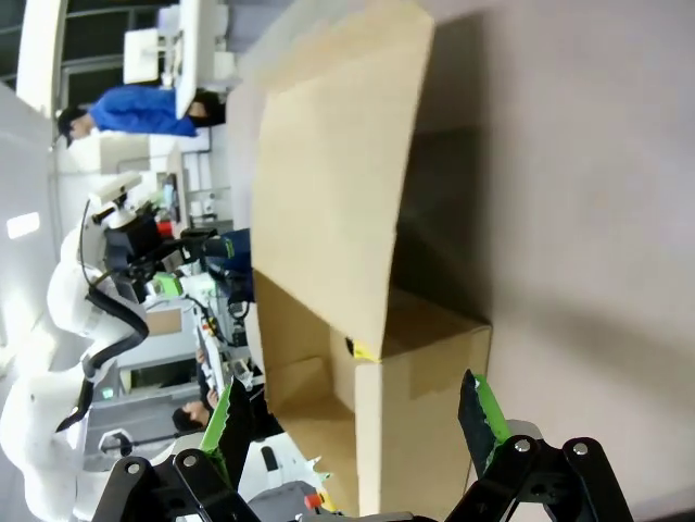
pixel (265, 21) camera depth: 2886 mm
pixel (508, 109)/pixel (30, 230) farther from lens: pixel (30, 230)
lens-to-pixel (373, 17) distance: 196 mm
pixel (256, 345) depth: 854 mm
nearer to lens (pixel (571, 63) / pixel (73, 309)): pixel (571, 63)
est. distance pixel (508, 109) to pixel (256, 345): 761 mm
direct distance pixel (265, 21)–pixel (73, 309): 3287 mm
